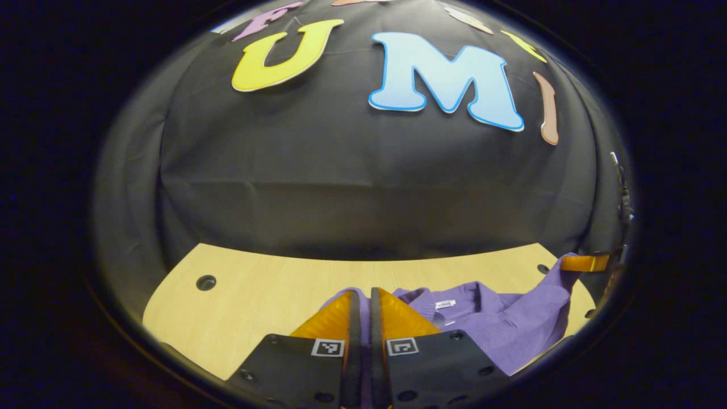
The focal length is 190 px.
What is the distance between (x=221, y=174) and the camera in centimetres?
42.1

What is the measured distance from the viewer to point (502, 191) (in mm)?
407

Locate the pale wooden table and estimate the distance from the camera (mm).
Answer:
(256, 289), 307 mm

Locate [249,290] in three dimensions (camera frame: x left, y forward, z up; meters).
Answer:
(0.244, 0.299, -0.202)

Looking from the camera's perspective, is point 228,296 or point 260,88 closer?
point 228,296

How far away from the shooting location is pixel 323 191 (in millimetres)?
429

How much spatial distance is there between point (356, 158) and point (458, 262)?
0.404 metres

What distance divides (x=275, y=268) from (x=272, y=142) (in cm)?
35.4

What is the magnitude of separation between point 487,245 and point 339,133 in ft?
1.906

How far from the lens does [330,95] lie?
1.135 feet

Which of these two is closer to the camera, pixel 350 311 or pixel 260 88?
pixel 350 311

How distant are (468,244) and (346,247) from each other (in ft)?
1.232

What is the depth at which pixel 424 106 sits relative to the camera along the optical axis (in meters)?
0.341

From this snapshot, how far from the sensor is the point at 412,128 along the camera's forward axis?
1.197 ft

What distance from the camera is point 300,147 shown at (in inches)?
15.47

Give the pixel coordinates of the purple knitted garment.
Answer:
[499,324]

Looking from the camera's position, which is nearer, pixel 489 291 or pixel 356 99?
pixel 489 291

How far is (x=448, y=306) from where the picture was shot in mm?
279

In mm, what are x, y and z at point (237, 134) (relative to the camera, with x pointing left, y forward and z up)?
(349, 379, 235)
